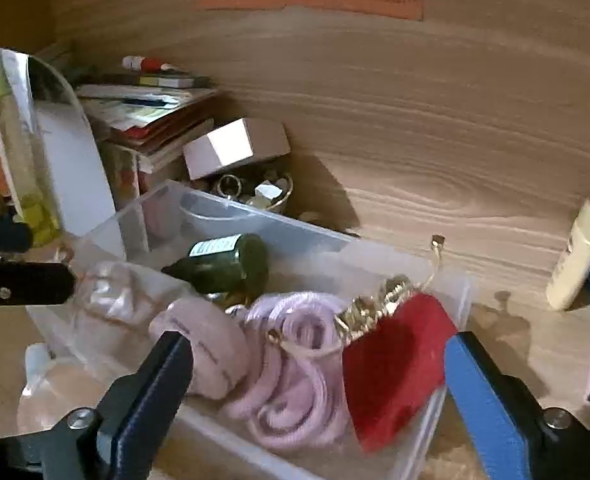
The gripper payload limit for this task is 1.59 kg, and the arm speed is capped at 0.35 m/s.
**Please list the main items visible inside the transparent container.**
Green bottle, pink rounded item, coiled lilac item, red pouch, gold-coloured trinkets

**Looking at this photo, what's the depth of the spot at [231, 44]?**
Somewhere near 13.1 inches.

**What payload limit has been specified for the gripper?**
The specified payload limit for the gripper is 1.59 kg.

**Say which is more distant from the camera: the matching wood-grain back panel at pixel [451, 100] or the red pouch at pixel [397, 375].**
The matching wood-grain back panel sits farther back.

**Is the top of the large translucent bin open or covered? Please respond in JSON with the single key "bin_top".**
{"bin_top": "open"}

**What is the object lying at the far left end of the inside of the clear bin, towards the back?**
A dark green bottle

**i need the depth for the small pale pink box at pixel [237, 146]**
Maybe 12.2 inches.

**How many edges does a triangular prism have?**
Nine edges

